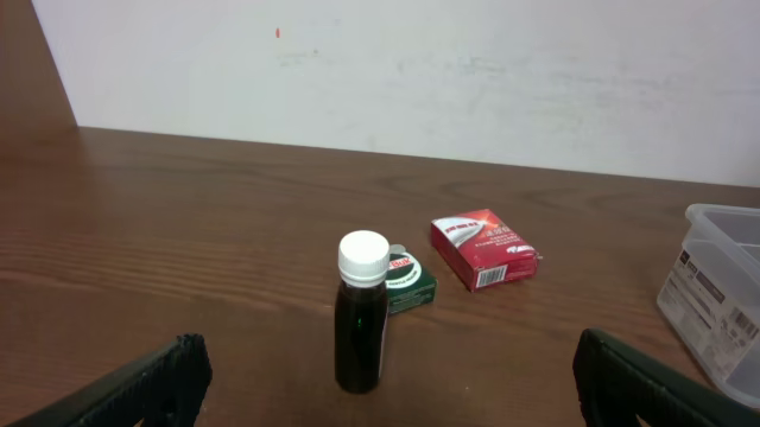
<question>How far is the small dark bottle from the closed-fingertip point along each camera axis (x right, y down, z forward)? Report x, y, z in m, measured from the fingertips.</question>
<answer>(-0.010, -0.013, 0.119)</answer>
